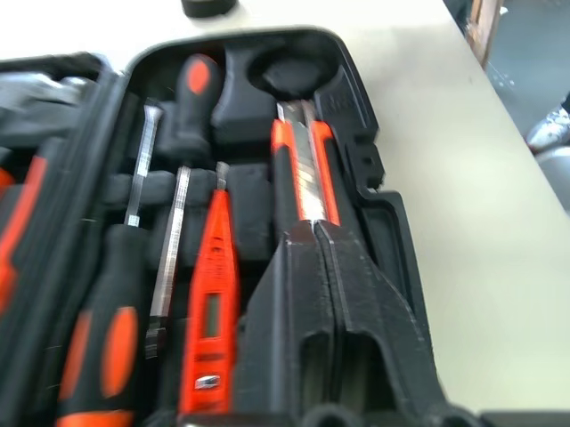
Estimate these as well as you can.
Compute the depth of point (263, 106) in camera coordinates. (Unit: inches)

7.3 inches

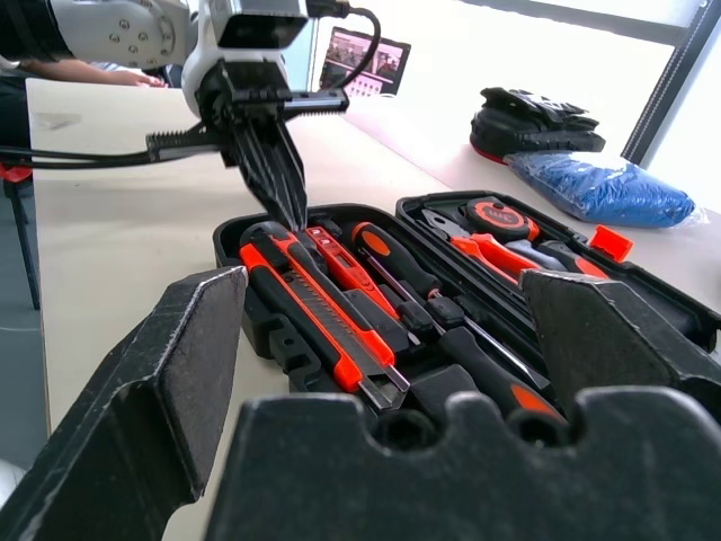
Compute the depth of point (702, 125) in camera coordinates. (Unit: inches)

26.7 inches

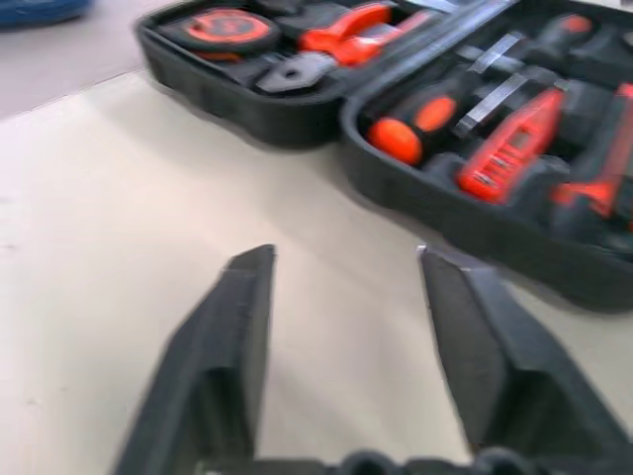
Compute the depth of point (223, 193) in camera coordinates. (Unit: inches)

6.6 inches

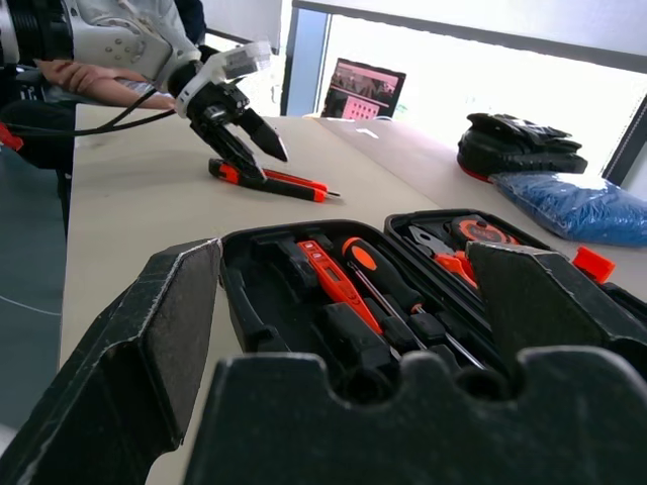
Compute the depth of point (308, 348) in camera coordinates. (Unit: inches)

9.7 inches

